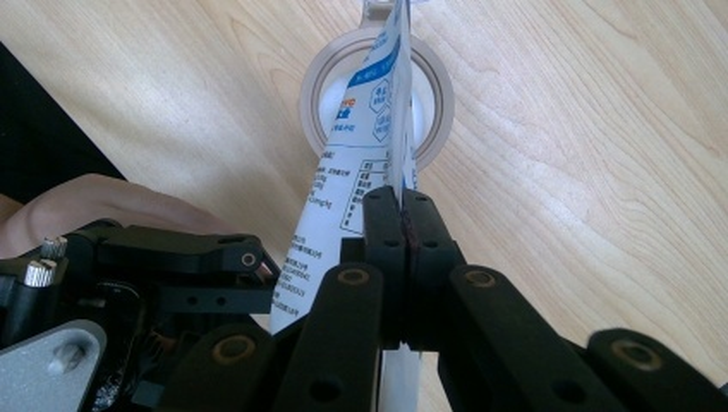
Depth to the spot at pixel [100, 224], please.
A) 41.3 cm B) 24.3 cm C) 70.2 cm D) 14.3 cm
D) 14.3 cm
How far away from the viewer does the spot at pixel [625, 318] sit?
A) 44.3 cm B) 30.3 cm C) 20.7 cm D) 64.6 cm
B) 30.3 cm
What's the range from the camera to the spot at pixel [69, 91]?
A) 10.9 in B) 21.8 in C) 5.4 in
A) 10.9 in
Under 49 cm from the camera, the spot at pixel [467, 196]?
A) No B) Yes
B) Yes
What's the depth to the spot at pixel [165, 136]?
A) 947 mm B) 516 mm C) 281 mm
C) 281 mm
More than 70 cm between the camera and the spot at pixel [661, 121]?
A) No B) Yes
A) No
